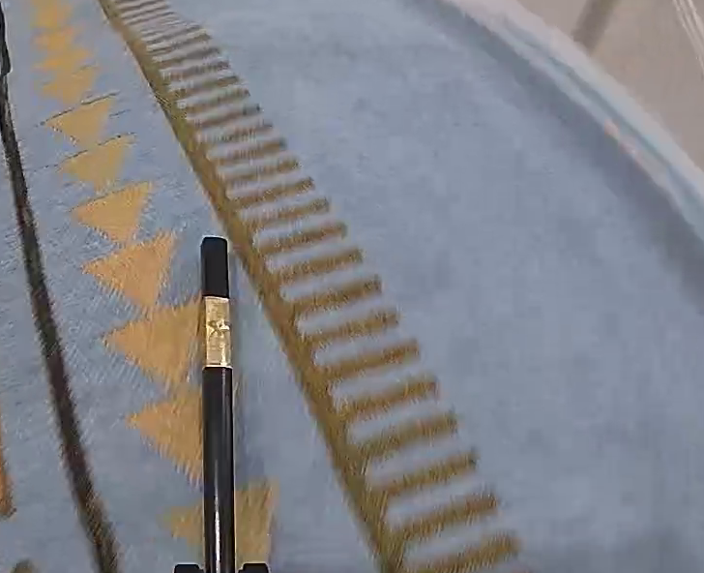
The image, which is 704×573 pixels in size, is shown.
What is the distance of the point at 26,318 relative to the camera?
6.34 inches

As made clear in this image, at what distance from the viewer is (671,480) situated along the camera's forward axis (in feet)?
0.459

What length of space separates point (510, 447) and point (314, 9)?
216 mm

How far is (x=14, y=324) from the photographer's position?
16.0cm

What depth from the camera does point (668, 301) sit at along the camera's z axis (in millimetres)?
173

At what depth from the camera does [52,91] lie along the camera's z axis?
23.3 cm

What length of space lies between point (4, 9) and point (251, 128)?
241 mm

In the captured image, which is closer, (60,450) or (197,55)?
(60,450)

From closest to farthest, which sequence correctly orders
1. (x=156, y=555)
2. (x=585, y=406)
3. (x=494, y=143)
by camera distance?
(x=156, y=555) < (x=585, y=406) < (x=494, y=143)

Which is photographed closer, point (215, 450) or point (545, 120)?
point (215, 450)

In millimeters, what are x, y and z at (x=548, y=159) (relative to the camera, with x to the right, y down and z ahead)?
(71, -48, 204)

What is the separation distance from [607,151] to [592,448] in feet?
0.400

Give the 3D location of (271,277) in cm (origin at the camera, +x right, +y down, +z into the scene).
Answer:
(-2.3, -0.3, 17.0)

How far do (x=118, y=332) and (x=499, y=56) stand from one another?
0.624ft

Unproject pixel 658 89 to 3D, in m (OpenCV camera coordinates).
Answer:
(0.204, -0.137, 0.340)

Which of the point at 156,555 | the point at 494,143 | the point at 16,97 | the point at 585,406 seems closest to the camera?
the point at 156,555

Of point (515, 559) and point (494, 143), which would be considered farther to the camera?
point (494, 143)

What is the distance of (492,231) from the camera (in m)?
0.183

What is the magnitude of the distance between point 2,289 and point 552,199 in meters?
0.182

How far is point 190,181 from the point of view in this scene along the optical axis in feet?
0.635

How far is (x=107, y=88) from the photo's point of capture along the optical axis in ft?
0.758

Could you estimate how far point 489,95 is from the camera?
8.84 inches

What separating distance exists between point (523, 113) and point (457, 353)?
11.2cm
